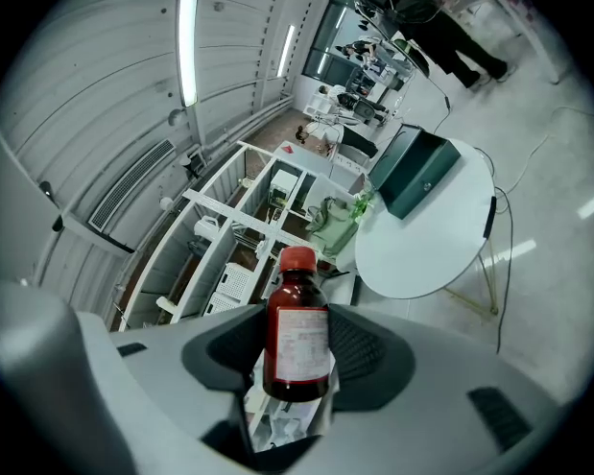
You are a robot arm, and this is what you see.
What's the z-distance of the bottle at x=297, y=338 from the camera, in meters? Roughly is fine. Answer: about 0.09 m
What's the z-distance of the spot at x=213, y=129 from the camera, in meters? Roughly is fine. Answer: about 1.98 m
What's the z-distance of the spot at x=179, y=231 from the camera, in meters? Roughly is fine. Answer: about 1.15 m
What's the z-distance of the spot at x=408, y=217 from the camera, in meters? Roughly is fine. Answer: about 0.34 m
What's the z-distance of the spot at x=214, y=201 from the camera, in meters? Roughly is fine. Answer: about 1.22 m
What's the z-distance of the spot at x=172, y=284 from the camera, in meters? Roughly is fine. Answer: about 1.30 m
